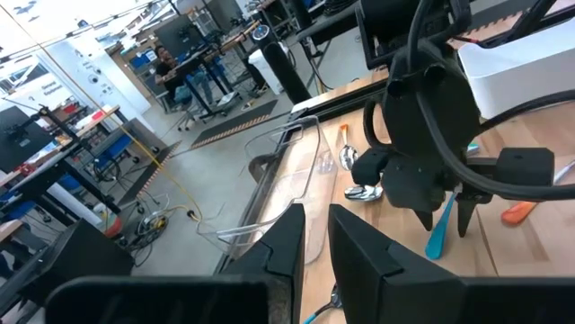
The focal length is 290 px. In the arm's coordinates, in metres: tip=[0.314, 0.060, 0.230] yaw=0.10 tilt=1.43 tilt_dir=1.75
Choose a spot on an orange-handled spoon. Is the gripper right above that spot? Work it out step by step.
Orange-handled spoon: at (516, 214)
Going straight down, the gripper lands: below the image
Error right in the image ≈ 0.144 m
Error up in the image ≈ 0.160 m
Image right, in the arm's axes = (cos(yaw), sin(yaw)) = (cos(0.10), sin(0.10)) = (0.995, 0.100)
Image up, in the arm's axes = (-sin(yaw), cos(yaw)) = (-0.100, 0.995)
Move = error right * image right + error up * image up = 0.144 * (0.995, 0.100) + 0.160 * (-0.100, 0.995) = (0.127, 0.174) m
New position = tip + move = (0.314, 0.060) + (0.127, 0.174) = (0.441, 0.234) m
Length of the move = sqrt(0.127^2 + 0.174^2) = 0.215 m
Lined up (within 0.02 m)? 0.215 >= 0.02, so no
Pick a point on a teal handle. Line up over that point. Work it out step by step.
Teal handle: at (434, 247)
Going straight down, the gripper lands: below the image
Error right in the image ≈ 0.052 m
Error up in the image ≈ 0.158 m
Image right, in the arm's axes = (cos(yaw), sin(yaw)) = (cos(0.10), sin(0.10)) = (0.995, 0.100)
Image up, in the arm's axes = (-sin(yaw), cos(yaw)) = (-0.100, 0.995)
Move = error right * image right + error up * image up = 0.052 * (0.995, 0.100) + 0.158 * (-0.100, 0.995) = (0.036, 0.162) m
New position = tip + move = (0.314, 0.060) + (0.036, 0.162) = (0.350, 0.222) m
Length of the move = sqrt(0.036^2 + 0.162^2) = 0.166 m
Already lined up (within 0.02 m)? 0.166 >= 0.02, so no
